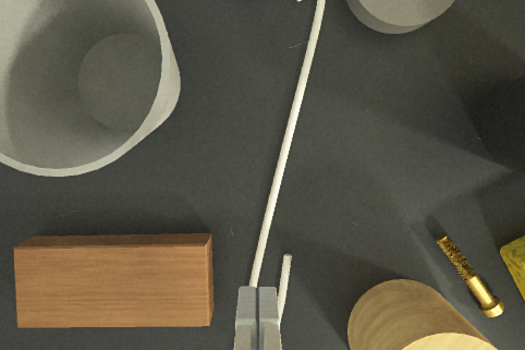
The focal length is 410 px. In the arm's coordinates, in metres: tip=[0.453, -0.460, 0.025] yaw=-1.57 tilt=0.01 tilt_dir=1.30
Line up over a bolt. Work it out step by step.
Bolt: at (469, 277)
Where the gripper would land: (259, 227)
Error right in the image: about 0.119 m
Error up in the image: about -0.027 m
Image right, in the arm's axes = (cos(yaw), sin(yaw)) = (cos(-1.57), sin(-1.57)) = (0.001, -1.000)
Image up, in the arm's axes = (-sin(yaw), cos(yaw)) = (1.000, 0.001)
Move = error right * image right + error up * image up = 0.119 * (0.001, -1.000) + (-0.027) * (1.000, 0.001) = (-0.027, -0.119) m
Target = tip + move = (0.453, -0.460) + (-0.027, -0.119) = (0.426, -0.579) m
Length of the move = sqrt((-0.027)^2 + (-0.119)^2) = 0.122 m
Lined up to begin with (within 0.02 m)? 0.122 >= 0.02, so no
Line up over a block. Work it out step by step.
Block: at (114, 280)
Where the gripper would land: (259, 227)
Error right in the image: about -0.079 m
Error up in the image: about -0.024 m
Image right, in the arm's axes = (cos(yaw), sin(yaw)) = (cos(-1.57), sin(-1.57)) = (0.001, -1.000)
Image up, in the arm's axes = (-sin(yaw), cos(yaw)) = (1.000, 0.001)
Move = error right * image right + error up * image up = -0.079 * (0.001, -1.000) + (-0.024) * (1.000, 0.001) = (-0.024, 0.079) m
Target = tip + move = (0.453, -0.460) + (-0.024, 0.079) = (0.429, -0.381) m
Length of the move = sqrt((-0.024)^2 + 0.079^2) = 0.083 m
Lined up to begin with (within 0.02 m)? 0.083 >= 0.02, so no
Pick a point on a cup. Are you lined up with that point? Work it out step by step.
Cup: at (64, 59)
Where the gripper would land: (259, 227)
Error right in the image: about -0.106 m
Error up in the image: about 0.097 m
Image right, in the arm's axes = (cos(yaw), sin(yaw)) = (cos(-1.57), sin(-1.57)) = (0.001, -1.000)
Image up, in the arm's axes = (-sin(yaw), cos(yaw)) = (1.000, 0.001)
Move = error right * image right + error up * image up = -0.106 * (0.001, -1.000) + 0.097 * (1.000, 0.001) = (0.097, 0.106) m
Target = tip + move = (0.453, -0.460) + (0.097, 0.106) = (0.550, -0.354) m
Length of the move = sqrt(0.097^2 + 0.106^2) = 0.144 m
Lined up (within 0.02 m)? 0.144 >= 0.02, so no
